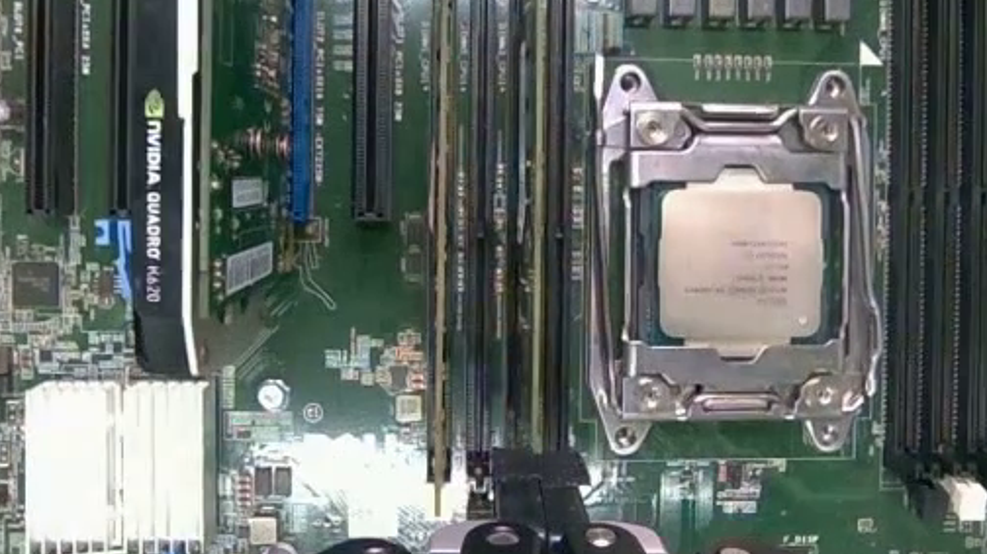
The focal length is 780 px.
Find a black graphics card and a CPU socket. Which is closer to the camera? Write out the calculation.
Black graphics card: pixel (159, 136), depth ≈ 13.3 cm
CPU socket: pixel (737, 259), depth ≈ 20.1 cm
Depths: 13.3 < 20.1
Closer: black graphics card
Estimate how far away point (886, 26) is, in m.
0.210
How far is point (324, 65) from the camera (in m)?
0.203
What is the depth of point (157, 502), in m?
0.193
